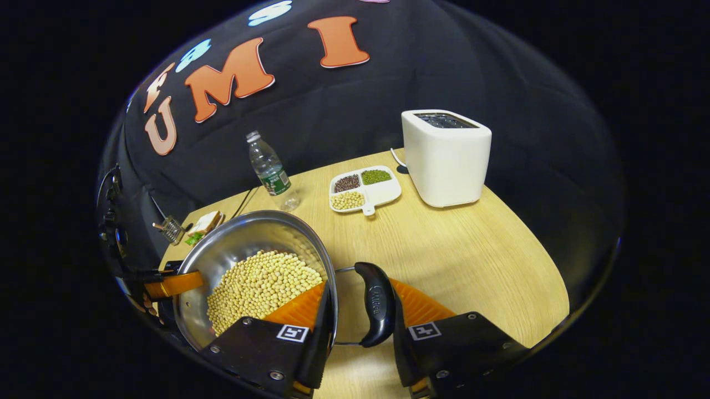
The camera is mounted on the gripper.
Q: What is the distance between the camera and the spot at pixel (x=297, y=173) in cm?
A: 66.1
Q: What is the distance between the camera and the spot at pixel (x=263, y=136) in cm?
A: 53.6
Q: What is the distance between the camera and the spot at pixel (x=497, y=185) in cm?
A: 59.3
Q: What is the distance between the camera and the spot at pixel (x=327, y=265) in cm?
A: 13.1
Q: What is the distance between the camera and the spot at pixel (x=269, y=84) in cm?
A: 40.4
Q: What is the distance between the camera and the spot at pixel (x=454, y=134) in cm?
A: 20.8
